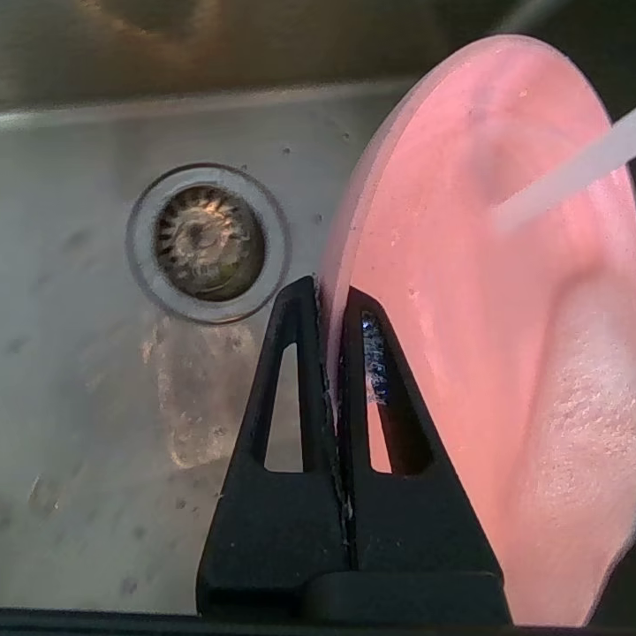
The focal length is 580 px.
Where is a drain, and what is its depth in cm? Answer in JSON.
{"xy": [207, 228], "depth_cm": 42.7}
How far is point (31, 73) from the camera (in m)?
0.35
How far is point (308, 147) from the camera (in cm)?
45.4
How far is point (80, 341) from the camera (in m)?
0.39
